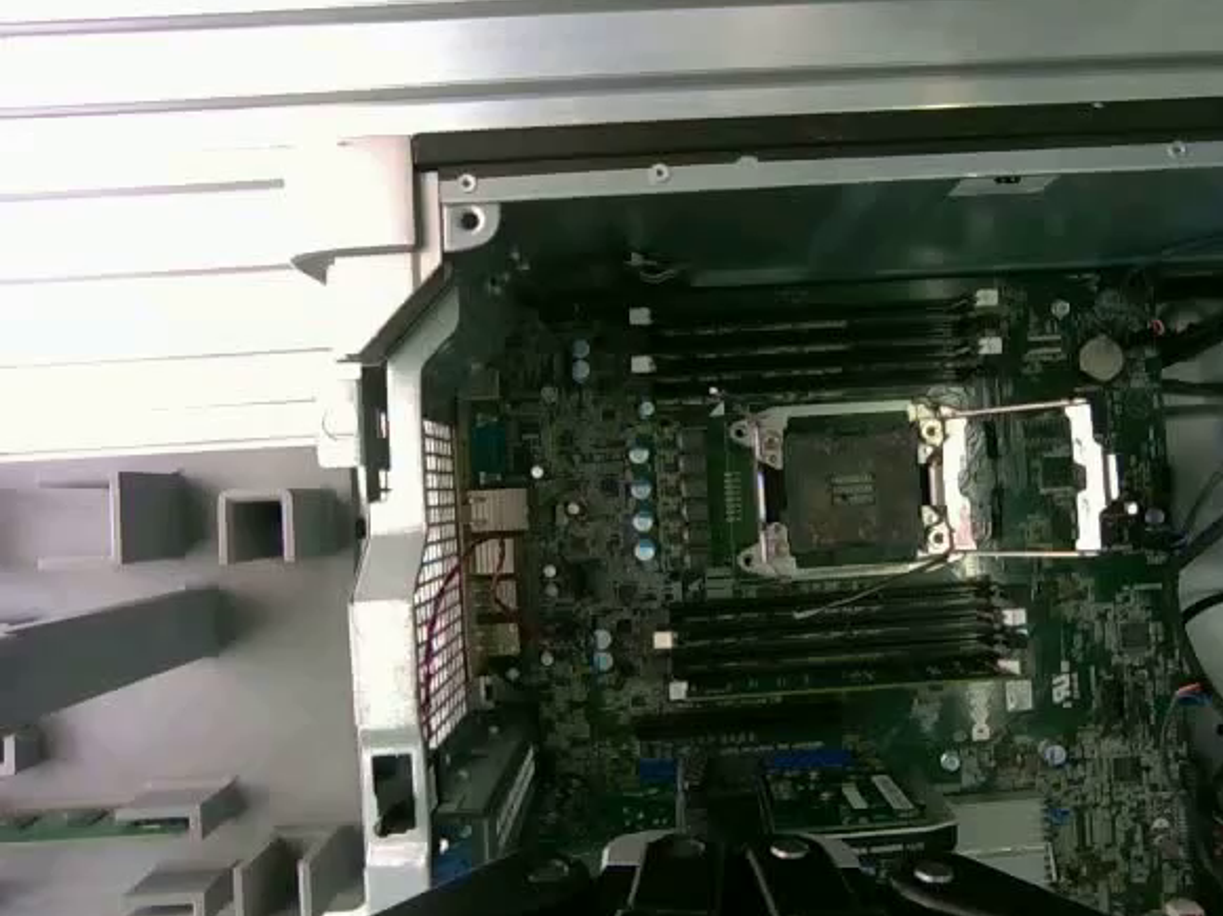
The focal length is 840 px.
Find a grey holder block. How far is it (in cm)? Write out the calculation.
Pixel: (148, 502)
Opposite edges: (108, 477), (113, 565)
Size in the image = sqrt((113 - 108)^2 + (565 - 477)^2) = 88 px
Actual size: about 3.6 cm
Distance = focal length * actual size / size in the image = 840 * 3.6 / 88 = 34.4 cm
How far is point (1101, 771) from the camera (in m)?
0.364
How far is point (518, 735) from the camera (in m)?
0.331
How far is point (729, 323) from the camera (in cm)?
36.3
